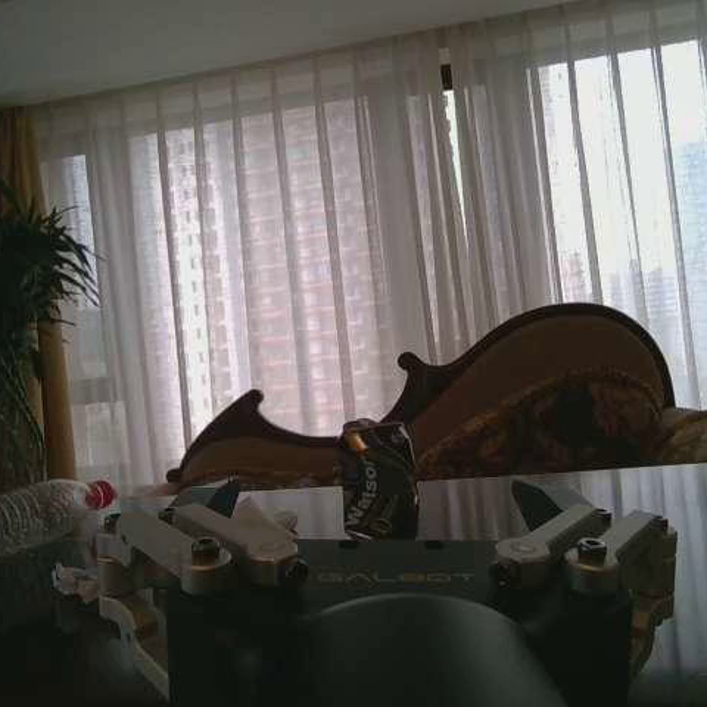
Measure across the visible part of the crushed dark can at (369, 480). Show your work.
Physical size ≈ 5.6 cm
Opposite edges: (342, 483), (414, 476)
Size in the image = √((414 − 342)² + (483 − 476)²) = 72 px
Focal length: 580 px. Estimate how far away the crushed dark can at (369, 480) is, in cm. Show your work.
Depth = focal length × physical size / size in the image = 580 × 5.6 / 72 = 45.1 cm
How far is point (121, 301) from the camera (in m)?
2.697
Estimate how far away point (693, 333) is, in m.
2.300
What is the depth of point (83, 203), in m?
2.732
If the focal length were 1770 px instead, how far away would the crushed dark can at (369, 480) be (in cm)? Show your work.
Depth = focal length × physical size / size in the image = 1770 × 5.6 / 72 = 137.7 cm
